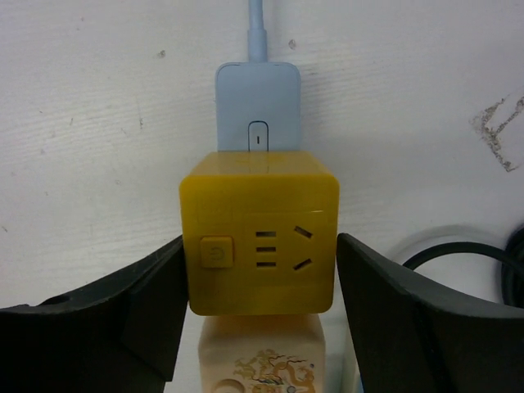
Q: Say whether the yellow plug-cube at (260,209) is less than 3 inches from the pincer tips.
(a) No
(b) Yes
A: b
